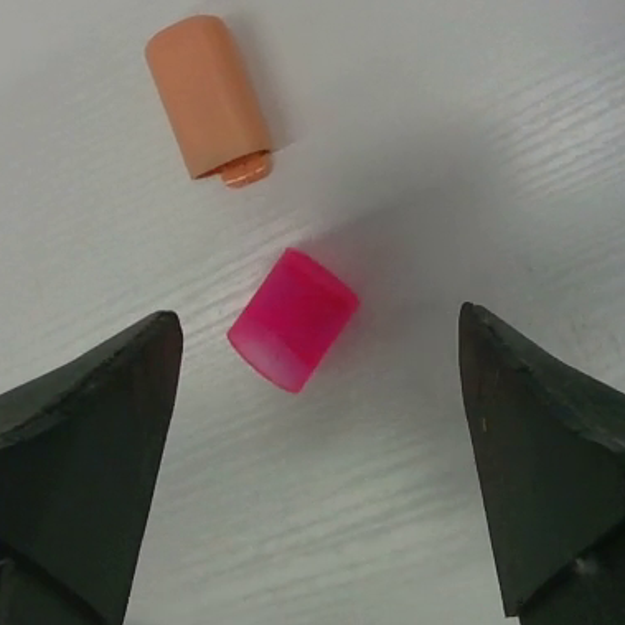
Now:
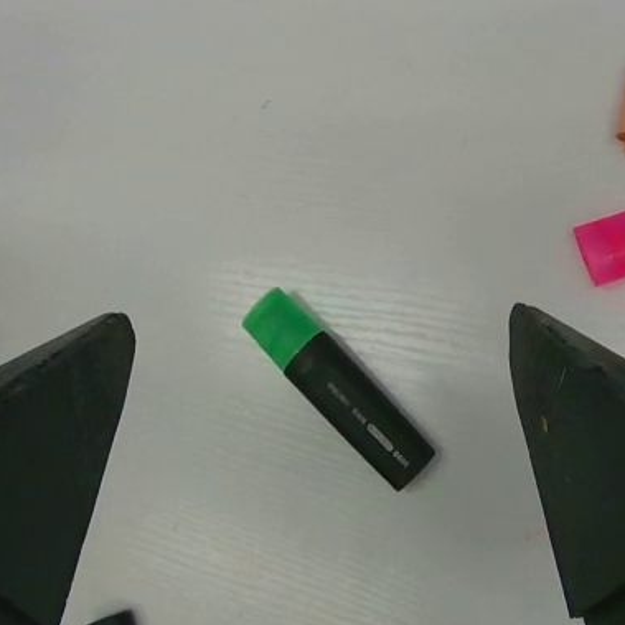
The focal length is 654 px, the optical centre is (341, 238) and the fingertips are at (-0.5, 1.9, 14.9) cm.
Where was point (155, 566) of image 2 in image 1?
out of view
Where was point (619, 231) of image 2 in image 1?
[278, 303]
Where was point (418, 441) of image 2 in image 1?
out of view
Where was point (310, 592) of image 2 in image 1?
out of view
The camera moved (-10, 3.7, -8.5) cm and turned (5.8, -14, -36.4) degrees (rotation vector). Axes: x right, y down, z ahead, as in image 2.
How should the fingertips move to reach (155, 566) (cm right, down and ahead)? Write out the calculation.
In image 1: out of view, so can't triangulate
Depth ≈ 31.1 cm
Right of the camera ≈ -8.9 cm
Down from the camera ≈ 15.8 cm
Offset = (right, down, depth) - fingertips = (-8.9, 15.8, 31.1) - (-0.5, 1.9, 14.9) = (-8.4, 13.9, 16.2) cm
If I closed now, would that point be between the fingertips? no
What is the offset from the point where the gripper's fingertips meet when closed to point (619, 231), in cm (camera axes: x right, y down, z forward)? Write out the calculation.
In image 1: (278, 303)
Lens distortion: small
With the camera's turn undone = (278, 303) rotated by (-5.8, 14, 36.4) degrees = (381, 365)
Disparity in x = 381 - 619 = -238 px
Pixels from centre = 381 - 341 = 40 px
Depth = (focal length * move right - pixels from centre * move ahead) / disparity = (654 * (-10) - 40 * (-8.5)) / (-238) = (-6540 - (-340)) / (-238) = -6200 / (-238) = 26.1 cm
Right of the camera = (x - centre x) * depth / focal length = (619 - 341) * 26.1 / 654 = 11.1 cm
Down from the camera = (y - centre y) * depth / focal length = (231 - 238) * 26.1 / 654 = -0.3 cm
Offset = (right, down, depth) - fingertips = (11.1, -0.3, 26.1) - (-0.5, 1.9, 14.9) = (11.6, -2.2, 11.2) cm
If I closed now, would that point be between the fingertips? no
